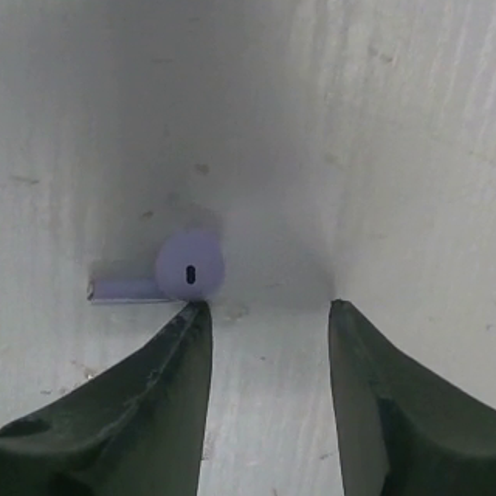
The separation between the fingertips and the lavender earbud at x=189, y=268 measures 0.9 in.
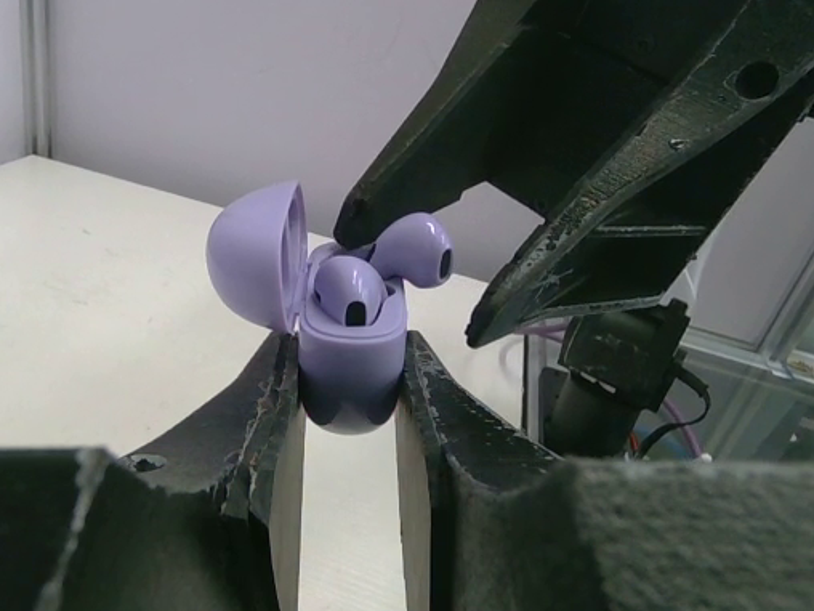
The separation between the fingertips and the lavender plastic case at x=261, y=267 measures 1.8 in.
